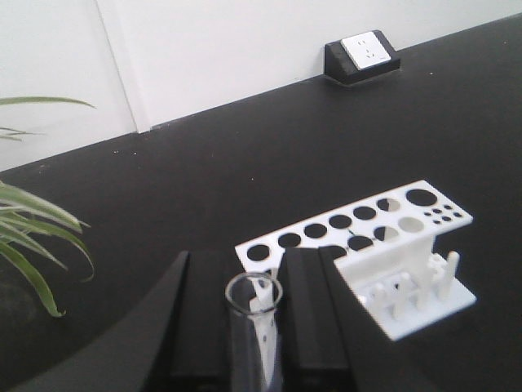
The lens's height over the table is 14.9 in.
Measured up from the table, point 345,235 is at 3.8 in.
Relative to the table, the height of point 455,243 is 0.0 in.
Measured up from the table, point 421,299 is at 0.7 in.
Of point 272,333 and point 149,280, point 149,280 is lower.
